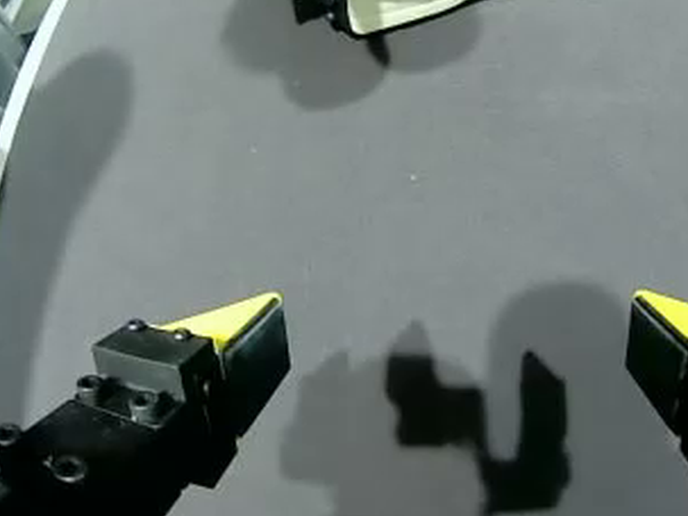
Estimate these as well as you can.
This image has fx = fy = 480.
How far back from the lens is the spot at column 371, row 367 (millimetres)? 238 millimetres.
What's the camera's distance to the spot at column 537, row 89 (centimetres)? 24.8 centimetres.
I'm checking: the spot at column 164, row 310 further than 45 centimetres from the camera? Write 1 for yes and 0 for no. 0
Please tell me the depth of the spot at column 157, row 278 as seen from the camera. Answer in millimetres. 280 millimetres.
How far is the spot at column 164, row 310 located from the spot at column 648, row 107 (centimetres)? 30.8 centimetres.
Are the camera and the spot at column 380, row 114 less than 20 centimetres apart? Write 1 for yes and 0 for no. 0
